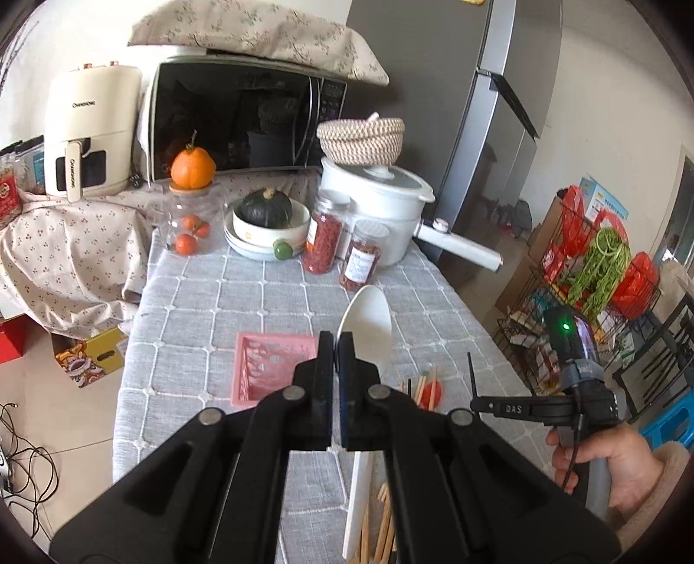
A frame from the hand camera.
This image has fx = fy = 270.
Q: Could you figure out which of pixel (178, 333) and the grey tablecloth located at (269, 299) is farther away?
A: The grey tablecloth located at (269, 299)
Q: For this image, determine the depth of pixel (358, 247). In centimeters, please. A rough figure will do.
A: Approx. 43 centimeters
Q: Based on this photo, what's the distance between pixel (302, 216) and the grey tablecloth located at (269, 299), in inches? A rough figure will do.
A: Approx. 8 inches
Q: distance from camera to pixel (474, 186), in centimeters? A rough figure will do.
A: Approx. 60 centimeters
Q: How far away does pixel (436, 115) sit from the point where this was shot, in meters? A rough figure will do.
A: Approx. 0.57 meters
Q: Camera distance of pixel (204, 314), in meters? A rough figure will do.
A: Approx. 0.35 meters
